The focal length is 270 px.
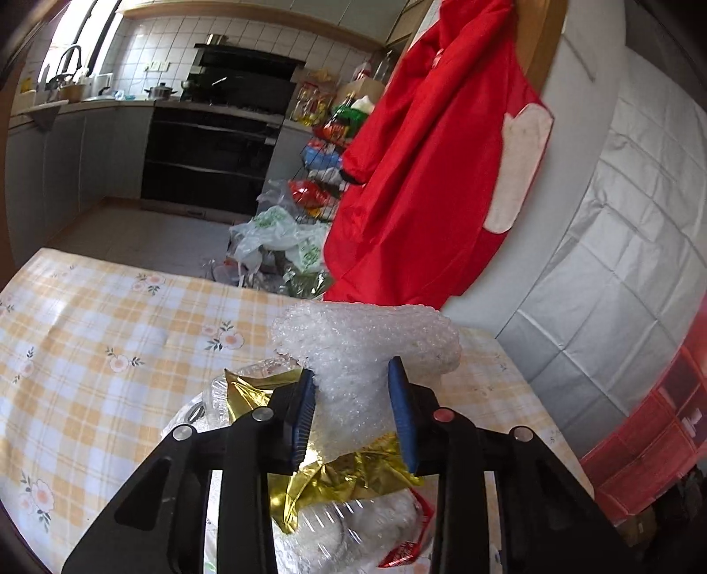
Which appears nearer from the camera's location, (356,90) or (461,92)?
(461,92)

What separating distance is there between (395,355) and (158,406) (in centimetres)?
29.1

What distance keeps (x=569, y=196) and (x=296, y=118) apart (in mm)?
1686

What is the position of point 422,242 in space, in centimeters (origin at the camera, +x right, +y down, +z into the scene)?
(13.3, -9.5, 49.1)

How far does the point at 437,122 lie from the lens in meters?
0.381

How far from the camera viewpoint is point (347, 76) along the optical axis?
1706 millimetres

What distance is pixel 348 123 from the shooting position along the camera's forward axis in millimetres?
1049

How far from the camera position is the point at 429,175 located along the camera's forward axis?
42.1cm

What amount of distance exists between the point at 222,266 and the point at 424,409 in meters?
1.236

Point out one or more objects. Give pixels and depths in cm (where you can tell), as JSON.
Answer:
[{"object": "red crate", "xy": [653, 441]}, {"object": "red garment", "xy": [433, 176], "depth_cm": 42.2}, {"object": "white foam net wrap", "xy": [366, 345]}]

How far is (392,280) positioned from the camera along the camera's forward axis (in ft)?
1.787

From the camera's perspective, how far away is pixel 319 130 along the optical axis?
111.4 centimetres

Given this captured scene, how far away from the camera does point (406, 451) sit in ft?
0.243

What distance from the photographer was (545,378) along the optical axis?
2.185ft

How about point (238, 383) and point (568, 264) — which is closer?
point (238, 383)

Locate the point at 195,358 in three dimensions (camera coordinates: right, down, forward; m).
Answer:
(-0.214, 0.089, 0.320)

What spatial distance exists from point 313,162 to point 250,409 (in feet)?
3.972

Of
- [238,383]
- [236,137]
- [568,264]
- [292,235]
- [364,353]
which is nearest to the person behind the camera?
[364,353]
